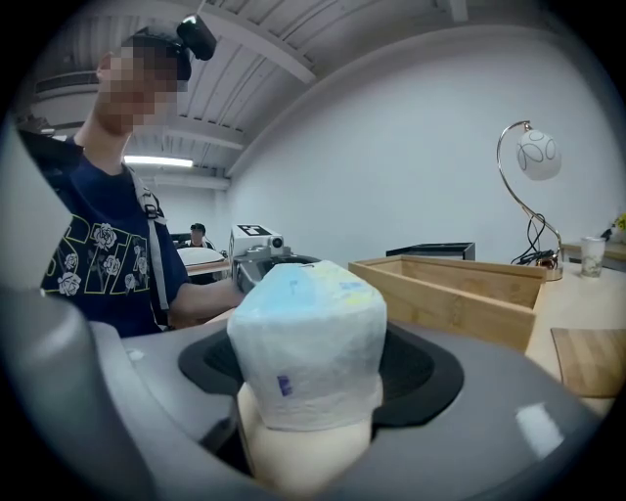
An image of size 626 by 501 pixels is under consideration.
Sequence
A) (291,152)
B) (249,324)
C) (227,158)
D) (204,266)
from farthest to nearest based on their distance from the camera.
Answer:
(227,158)
(291,152)
(204,266)
(249,324)

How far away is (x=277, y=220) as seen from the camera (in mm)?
2060

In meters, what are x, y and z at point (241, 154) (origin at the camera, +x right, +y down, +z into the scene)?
(-1.563, -2.021, 2.659)

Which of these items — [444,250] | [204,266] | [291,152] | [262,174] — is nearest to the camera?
[444,250]

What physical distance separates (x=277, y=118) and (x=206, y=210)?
11.333 feet

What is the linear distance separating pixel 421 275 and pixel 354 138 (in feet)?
4.65

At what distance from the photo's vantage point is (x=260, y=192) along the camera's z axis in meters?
2.33

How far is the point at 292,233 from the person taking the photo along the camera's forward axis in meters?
1.85

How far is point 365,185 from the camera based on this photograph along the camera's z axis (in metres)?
1.16

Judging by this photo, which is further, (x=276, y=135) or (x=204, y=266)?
(x=276, y=135)

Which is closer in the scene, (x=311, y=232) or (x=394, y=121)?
(x=394, y=121)

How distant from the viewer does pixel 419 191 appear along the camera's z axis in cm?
89.1

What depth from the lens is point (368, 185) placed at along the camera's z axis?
45.21 inches

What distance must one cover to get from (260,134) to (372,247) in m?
2.63

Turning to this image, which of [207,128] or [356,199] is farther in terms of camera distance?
[207,128]

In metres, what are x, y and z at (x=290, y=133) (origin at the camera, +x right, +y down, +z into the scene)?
(-0.319, -1.575, 1.713)

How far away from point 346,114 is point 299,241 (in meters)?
1.48

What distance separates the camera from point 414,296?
114 millimetres

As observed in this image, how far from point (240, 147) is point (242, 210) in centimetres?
136.8

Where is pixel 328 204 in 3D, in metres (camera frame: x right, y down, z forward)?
(0.139, -0.439, 1.448)

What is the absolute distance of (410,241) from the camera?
98.0 centimetres

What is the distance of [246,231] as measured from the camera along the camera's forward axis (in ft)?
0.81

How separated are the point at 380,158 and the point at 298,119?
1.35 meters
